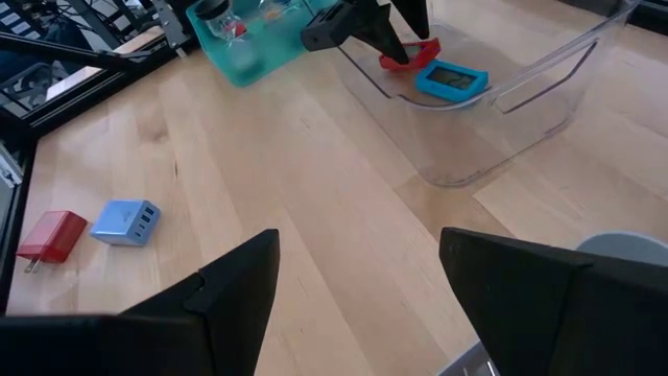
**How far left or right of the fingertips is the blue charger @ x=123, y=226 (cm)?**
left: 23.0 cm

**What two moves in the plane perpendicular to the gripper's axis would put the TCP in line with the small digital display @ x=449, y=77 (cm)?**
right: 10.7 cm, then up: 3.7 cm

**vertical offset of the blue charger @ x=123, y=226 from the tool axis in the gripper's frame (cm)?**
down: 10.8 cm

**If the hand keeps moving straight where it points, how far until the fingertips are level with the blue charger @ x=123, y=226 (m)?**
0.220 m

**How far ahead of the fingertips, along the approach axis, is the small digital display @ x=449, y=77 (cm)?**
26.5 cm

